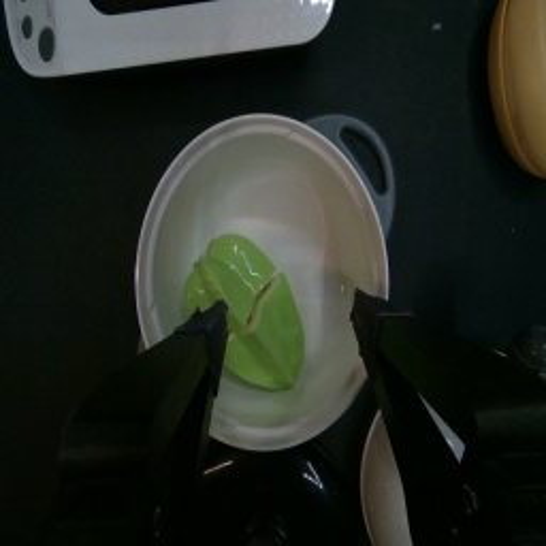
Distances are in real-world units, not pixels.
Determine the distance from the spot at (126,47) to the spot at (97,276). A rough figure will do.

Approximately 11cm.

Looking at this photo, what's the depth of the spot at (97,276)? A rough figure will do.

Approximately 22cm.

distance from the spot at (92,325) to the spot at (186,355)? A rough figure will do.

Approximately 16cm.

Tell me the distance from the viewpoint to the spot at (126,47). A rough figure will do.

Approximately 19cm.

